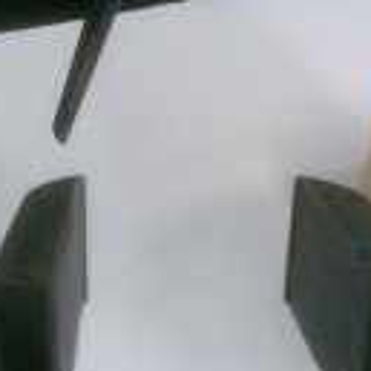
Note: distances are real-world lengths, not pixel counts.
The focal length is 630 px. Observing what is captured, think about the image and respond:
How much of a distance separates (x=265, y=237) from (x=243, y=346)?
65mm

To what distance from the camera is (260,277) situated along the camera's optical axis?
30.4 centimetres

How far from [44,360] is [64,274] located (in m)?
0.01

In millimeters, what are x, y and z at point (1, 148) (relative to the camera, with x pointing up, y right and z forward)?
(22, -110, 367)

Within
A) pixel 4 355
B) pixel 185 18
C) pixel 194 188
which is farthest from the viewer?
pixel 185 18

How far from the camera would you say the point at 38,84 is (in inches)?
16.18

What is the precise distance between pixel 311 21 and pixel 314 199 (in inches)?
15.73

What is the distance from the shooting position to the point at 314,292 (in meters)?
0.09

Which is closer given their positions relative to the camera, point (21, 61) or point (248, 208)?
point (248, 208)

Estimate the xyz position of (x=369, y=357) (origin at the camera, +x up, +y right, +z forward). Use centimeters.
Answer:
(-2.1, 2.2, 7.7)

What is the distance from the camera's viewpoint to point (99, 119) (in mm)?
386

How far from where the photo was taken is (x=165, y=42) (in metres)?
0.45

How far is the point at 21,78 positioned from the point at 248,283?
0.22 m

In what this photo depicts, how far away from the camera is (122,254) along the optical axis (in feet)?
1.02

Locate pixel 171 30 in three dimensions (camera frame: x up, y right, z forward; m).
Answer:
(0.114, -0.011, 0.460)

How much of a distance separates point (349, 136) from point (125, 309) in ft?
0.57

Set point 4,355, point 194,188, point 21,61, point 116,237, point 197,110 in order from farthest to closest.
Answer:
point 21,61 > point 197,110 > point 194,188 > point 116,237 > point 4,355

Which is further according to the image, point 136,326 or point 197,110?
point 197,110

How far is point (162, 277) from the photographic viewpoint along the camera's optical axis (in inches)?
11.91

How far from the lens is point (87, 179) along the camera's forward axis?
1.146 ft

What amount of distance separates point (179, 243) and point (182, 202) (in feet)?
0.09

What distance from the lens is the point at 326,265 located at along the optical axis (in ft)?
0.29

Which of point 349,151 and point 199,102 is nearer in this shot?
point 349,151
